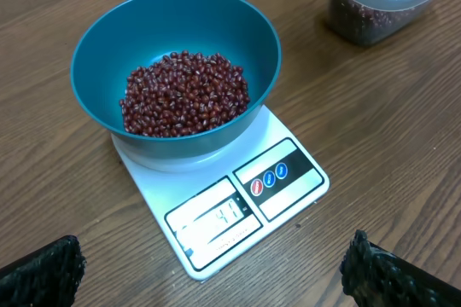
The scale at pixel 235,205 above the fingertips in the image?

yes

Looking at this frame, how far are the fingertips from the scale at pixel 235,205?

15.1 centimeters

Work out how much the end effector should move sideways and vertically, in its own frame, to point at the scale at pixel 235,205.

1.5 centimeters right and 7.6 centimeters down

